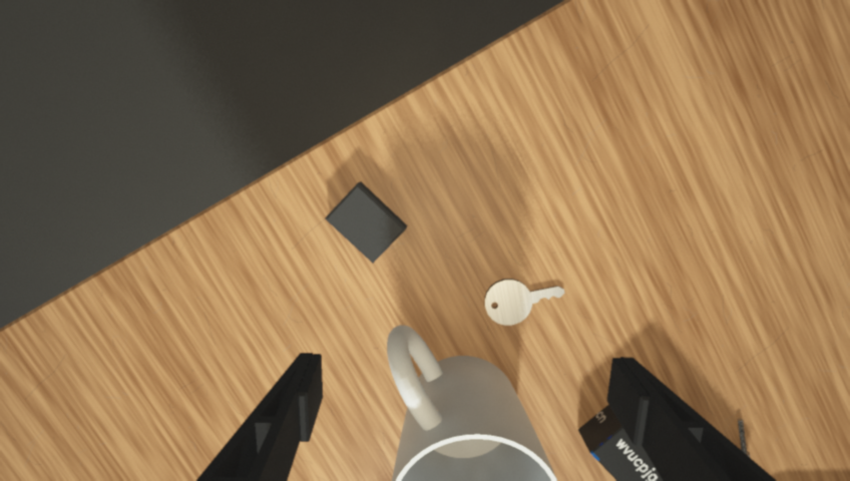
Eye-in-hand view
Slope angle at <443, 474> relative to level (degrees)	86
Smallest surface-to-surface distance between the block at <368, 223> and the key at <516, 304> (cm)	5.8
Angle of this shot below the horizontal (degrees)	80
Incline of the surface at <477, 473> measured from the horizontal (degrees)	86
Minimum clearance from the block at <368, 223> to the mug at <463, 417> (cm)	3.8
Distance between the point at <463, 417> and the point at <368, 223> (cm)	10.9
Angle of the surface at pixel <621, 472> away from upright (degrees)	90
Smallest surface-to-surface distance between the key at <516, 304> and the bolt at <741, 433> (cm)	12.8
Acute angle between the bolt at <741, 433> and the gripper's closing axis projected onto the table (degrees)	77
